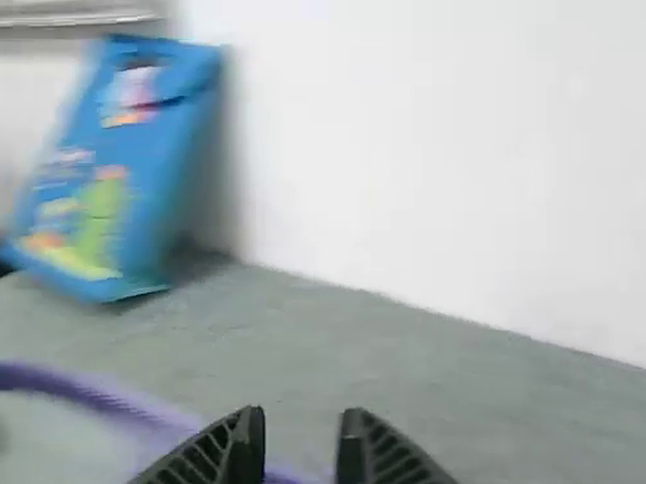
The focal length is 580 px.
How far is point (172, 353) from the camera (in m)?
0.474
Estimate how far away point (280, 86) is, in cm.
54.7
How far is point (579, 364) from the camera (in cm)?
43.9
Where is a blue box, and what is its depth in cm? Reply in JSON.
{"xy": [122, 167], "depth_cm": 56.4}
